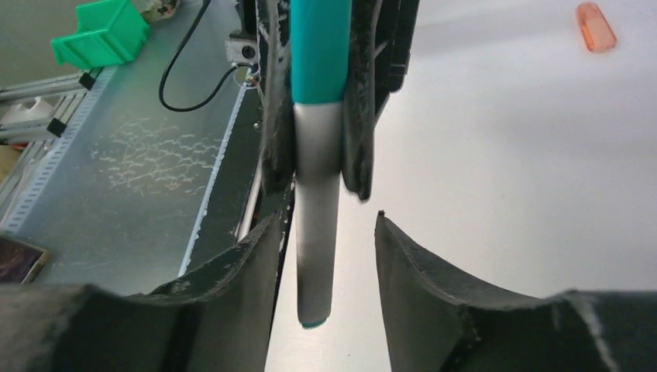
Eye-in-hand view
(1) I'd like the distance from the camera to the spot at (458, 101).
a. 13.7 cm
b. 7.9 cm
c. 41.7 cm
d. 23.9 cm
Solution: c
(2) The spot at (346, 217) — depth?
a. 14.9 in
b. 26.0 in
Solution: a
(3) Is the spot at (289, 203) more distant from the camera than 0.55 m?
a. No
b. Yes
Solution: a
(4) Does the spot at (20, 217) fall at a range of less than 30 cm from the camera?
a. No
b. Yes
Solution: a
